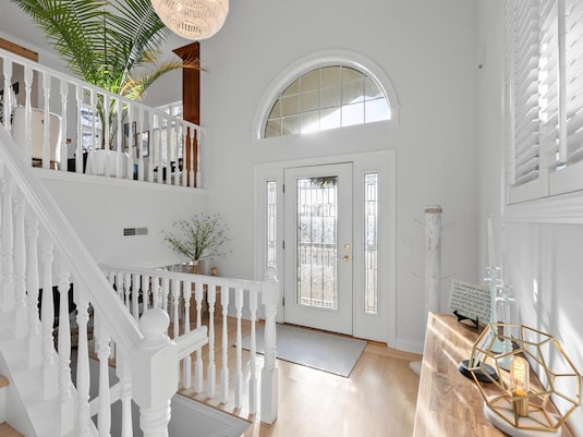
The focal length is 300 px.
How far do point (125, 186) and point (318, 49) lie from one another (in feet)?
8.54

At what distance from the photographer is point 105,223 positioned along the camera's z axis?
289cm

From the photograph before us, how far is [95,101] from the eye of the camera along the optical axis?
9.28 ft

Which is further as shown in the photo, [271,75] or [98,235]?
[271,75]

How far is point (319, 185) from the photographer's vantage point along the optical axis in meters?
3.41

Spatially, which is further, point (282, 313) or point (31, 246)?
point (282, 313)

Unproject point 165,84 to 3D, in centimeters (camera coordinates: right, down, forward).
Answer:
(-247, -263, 583)

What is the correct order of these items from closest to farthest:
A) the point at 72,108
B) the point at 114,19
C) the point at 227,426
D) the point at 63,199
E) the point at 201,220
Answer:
the point at 227,426 → the point at 63,199 → the point at 114,19 → the point at 201,220 → the point at 72,108

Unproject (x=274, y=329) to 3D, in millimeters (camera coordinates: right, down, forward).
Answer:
(-116, 751, 2009)

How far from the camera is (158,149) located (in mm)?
3476

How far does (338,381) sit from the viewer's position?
2.39 m

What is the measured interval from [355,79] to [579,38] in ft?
9.34

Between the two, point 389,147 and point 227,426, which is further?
point 389,147

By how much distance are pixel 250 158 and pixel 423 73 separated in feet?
7.08

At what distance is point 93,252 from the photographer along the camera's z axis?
279cm

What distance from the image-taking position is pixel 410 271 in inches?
114

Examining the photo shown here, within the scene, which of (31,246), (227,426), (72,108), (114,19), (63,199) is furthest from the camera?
(72,108)

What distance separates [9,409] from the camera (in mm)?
1173

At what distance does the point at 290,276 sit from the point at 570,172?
9.98ft

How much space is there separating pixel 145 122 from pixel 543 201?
6.08m

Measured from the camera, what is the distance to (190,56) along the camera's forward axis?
14.4ft

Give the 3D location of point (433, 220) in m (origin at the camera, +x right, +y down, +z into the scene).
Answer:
(1.23, 0.02, 2.54)

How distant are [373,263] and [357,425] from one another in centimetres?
154
